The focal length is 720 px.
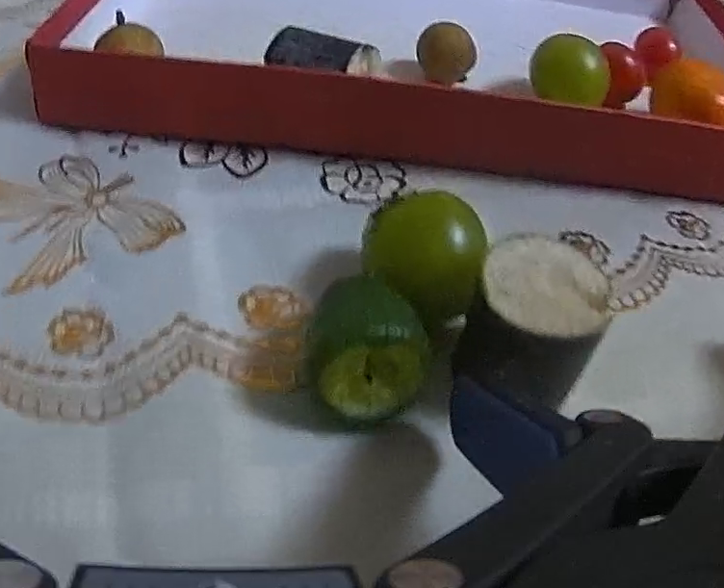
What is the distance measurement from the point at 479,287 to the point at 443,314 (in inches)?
0.86

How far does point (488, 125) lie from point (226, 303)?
10.7cm

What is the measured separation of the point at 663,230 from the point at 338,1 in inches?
8.10

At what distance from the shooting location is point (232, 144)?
248mm

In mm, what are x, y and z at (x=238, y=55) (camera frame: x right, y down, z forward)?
(-52, -103, 296)

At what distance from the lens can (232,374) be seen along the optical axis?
0.174 meters

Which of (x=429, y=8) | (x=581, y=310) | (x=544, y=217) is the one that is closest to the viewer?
(x=581, y=310)

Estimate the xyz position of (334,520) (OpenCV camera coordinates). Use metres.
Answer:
(-0.004, 0.048, 0.148)

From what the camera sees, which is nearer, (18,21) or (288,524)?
(288,524)

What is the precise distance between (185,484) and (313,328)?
0.045m

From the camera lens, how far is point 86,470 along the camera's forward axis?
0.147 metres

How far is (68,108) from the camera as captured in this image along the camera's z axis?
0.236 m

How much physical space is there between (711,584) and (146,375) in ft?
0.454

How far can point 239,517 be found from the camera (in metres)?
0.146

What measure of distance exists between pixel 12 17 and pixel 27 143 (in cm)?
13.2

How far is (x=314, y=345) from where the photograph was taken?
0.518 ft

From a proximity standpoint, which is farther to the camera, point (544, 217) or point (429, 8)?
point (429, 8)

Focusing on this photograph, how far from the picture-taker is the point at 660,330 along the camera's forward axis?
204 mm

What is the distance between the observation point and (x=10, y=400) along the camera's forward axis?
0.156m

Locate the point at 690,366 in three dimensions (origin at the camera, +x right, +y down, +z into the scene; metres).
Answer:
(0.097, 0.023, 0.194)

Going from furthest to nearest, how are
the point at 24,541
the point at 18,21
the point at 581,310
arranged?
1. the point at 18,21
2. the point at 581,310
3. the point at 24,541

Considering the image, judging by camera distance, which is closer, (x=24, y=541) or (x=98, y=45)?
(x=24, y=541)

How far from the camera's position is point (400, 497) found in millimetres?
155
